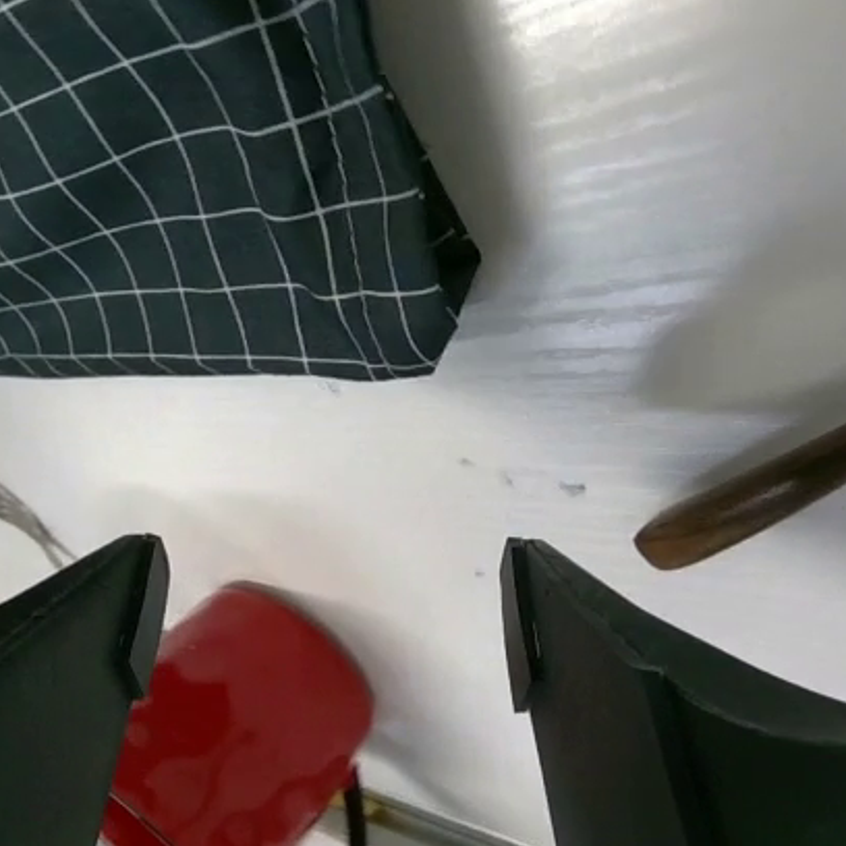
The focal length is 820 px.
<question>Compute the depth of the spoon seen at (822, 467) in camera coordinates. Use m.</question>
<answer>0.135 m.</answer>
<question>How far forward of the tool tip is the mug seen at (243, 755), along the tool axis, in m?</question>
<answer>0.008 m.</answer>
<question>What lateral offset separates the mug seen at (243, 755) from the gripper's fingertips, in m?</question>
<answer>Left by 0.031 m.</answer>
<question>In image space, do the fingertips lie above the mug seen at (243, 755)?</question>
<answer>Yes.</answer>
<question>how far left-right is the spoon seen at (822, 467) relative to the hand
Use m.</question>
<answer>Right by 0.083 m.</answer>
